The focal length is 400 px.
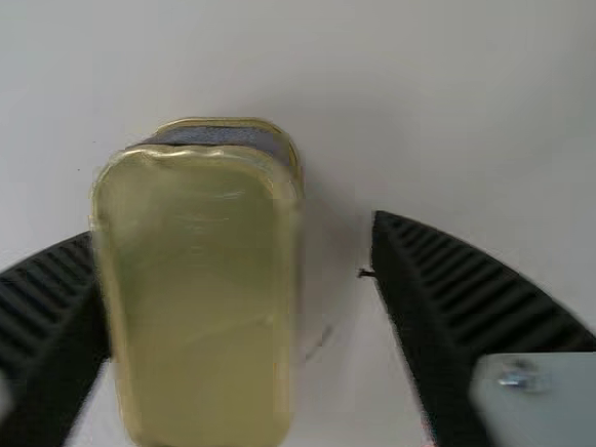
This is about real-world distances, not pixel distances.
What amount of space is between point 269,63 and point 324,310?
93 mm

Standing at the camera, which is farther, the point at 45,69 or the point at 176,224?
the point at 45,69

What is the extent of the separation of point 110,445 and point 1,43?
16.7cm

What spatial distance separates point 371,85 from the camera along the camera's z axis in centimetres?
13.4

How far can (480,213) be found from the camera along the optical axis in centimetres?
14.9

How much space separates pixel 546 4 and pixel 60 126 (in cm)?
16.3

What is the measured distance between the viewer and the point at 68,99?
0.132 m

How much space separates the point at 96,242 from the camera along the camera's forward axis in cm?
9.8

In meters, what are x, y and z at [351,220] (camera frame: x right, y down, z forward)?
(0.020, -0.001, 0.149)

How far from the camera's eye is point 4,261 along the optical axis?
0.150 meters

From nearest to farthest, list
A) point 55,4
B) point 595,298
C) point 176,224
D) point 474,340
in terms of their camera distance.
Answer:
point 474,340 < point 176,224 < point 55,4 < point 595,298

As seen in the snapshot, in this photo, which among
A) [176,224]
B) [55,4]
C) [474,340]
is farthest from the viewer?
[55,4]

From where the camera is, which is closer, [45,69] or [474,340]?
[474,340]

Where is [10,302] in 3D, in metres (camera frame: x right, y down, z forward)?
(-0.060, 0.017, 0.082)

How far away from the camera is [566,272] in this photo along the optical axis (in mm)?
158

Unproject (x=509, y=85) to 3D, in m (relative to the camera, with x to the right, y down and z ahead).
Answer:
(0.071, -0.046, 0.136)

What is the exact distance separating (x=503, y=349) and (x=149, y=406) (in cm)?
9.2

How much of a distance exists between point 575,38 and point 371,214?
0.086 meters

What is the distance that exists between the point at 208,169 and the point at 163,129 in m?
0.055

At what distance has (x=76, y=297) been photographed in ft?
0.293

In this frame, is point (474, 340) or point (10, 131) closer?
point (474, 340)

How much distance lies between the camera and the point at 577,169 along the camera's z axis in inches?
5.73

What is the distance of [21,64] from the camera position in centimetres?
12.9
